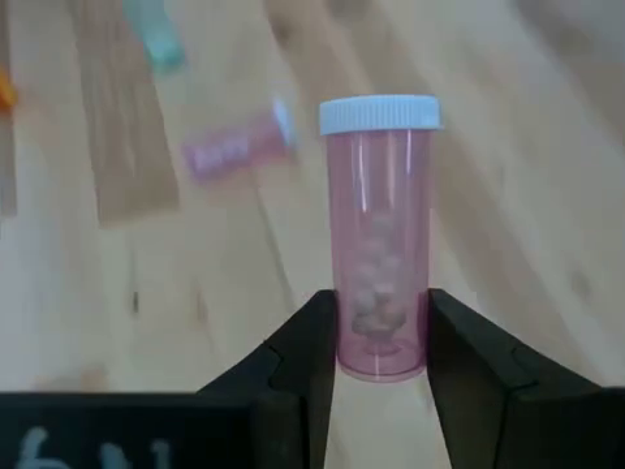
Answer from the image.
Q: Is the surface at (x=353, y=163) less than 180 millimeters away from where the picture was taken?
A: Yes.
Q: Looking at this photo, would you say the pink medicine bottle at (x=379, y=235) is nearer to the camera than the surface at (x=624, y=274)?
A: Yes.
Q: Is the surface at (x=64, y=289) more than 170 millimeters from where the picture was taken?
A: Yes.
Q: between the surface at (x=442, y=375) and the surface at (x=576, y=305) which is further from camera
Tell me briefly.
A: My answer is the surface at (x=576, y=305).
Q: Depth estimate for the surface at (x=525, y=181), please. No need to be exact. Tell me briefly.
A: It's roughly 240 millimeters from the lens.
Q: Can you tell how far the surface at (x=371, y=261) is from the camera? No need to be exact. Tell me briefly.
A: Roughly 93 millimeters.
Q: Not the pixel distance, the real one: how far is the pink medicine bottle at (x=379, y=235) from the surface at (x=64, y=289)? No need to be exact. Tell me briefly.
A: They're about 201 millimeters apart.
